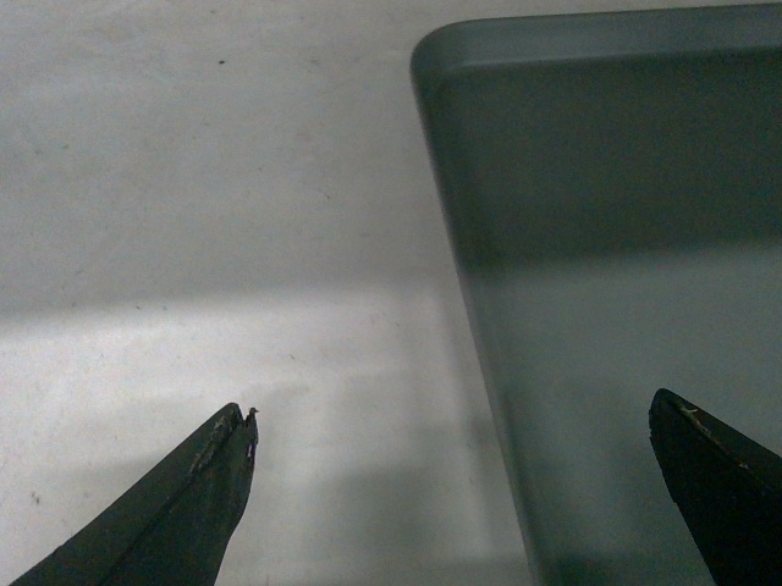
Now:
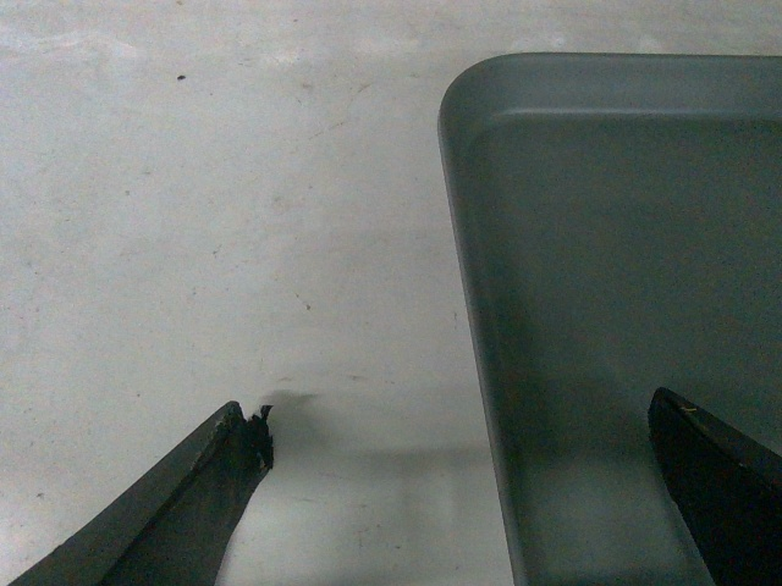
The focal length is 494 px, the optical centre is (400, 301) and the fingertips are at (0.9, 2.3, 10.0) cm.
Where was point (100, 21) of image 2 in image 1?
[157, 29]
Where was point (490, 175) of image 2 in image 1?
[455, 115]
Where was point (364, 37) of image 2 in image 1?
[354, 25]
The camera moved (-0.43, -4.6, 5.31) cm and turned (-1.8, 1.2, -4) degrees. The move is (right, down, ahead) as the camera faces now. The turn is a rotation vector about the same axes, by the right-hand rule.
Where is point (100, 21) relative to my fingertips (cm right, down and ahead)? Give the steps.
Match in image 1: (157, 29)
Lens distortion: small
Without the rotation = (157, 29) rotated by (1.8, -1.2, 4) degrees = (160, -12)
Disparity in x = 160 - 100 = 60 px
Pixels from centre = 160 - 400 = -240 px
Depth = (focal length · move right - pixels from centre · move ahead) / disparity = (494 · (-0.43) - (-240) · 5.31) / 60 = (-212.42 - (-1274.4)) / 60 = 1061.98 / 60 = 17.7 cm
Right of the camera = (x - centre x) · depth / focal length = (100 - 400) · 17.7 / 494 = -10.7 cm
Down from the camera = (y - centre y) · depth / focal length = (21 - 301) · 17.7 / 494 = -10.0 cm
Offset = (right, down, depth) - fingertips = (-10.7, -10.0, 17.7) - (0.9, 2.3, 10.0) = (-11.6, -12.3, 7.7) cm
Between the fingers? no
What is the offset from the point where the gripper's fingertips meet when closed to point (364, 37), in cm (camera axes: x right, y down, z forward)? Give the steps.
Match in image 1: (354, 25)
Lens distortion: small
Without the rotation = (354, 25) rotated by (1.8, -1.2, 4) degrees = (363, 1)
Disparity in y = 1 - 37 = -36 px
Pixels from centre = 1 - 301 = -300 px
Depth = (focal length · move down - pixels from centre · move ahead) / disparity = (494 · (-4.6) - (-300) · 5.31) / (-36) = (-2272.4 - (-1593)) / (-36) = -679.4 / (-36) = 18.9 cm
Right of the camera = (x - centre x) · depth / focal length = (364 - 400) · 18.9 / 494 = -1.4 cm
Down from the camera = (y - centre y) · depth / focal length = (37 - 301) · 18.9 / 494 = -10.1 cm
Offset = (right, down, depth) - fingertips = (-1.4, -10.1, 18.9) - (0.9, 2.3, 10.0) = (-2.3, -12.4, 8.9) cm
Between the fingers? no
